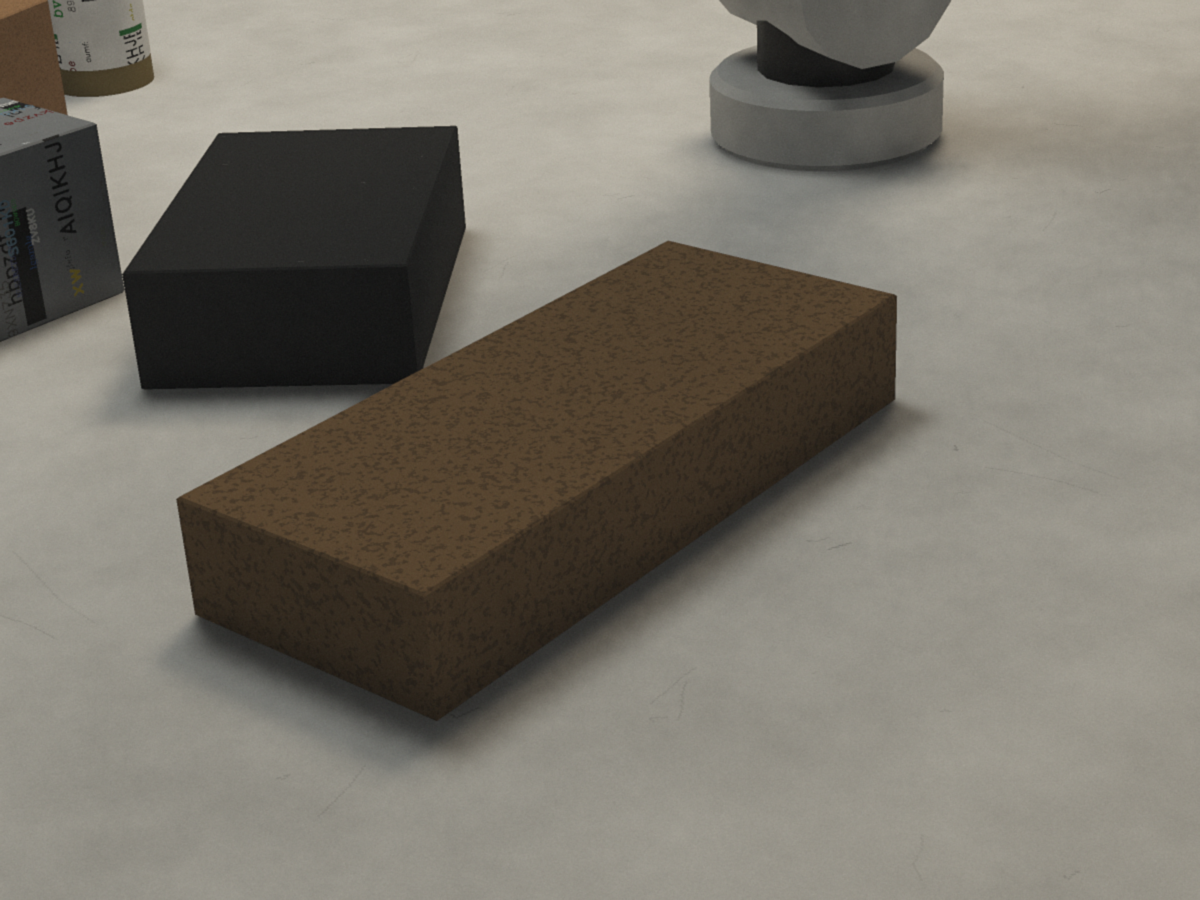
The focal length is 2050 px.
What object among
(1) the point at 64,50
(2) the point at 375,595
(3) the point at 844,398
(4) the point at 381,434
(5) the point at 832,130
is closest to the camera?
(2) the point at 375,595

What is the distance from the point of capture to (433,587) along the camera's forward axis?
0.56m

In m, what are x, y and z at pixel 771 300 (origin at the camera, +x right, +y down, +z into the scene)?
(0.061, -0.053, 0.732)

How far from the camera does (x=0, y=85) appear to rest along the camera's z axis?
96.9cm

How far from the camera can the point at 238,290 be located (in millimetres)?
770

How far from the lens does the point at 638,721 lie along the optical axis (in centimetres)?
57.7

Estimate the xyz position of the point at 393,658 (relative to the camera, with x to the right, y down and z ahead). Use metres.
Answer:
(-0.059, 0.059, 0.582)

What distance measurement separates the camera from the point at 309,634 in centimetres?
60.4

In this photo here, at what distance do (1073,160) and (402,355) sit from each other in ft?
1.22

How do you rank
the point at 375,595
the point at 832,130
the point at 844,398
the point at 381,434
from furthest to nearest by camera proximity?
the point at 832,130 > the point at 844,398 > the point at 381,434 > the point at 375,595

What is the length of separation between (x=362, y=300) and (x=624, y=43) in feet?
1.53

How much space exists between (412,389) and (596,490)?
0.10 metres

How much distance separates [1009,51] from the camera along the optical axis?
113.5 centimetres

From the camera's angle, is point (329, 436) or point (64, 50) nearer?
point (329, 436)

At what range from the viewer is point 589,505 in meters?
0.61

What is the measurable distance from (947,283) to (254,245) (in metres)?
0.28

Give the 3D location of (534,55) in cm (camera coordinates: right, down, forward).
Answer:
(-3.8, -22.6, 117.4)

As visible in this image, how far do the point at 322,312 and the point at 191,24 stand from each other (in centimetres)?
56.2

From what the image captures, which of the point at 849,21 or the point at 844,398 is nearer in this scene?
the point at 844,398

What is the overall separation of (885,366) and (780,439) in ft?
0.22

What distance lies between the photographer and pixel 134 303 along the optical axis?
775mm

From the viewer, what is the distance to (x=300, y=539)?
59.3 cm
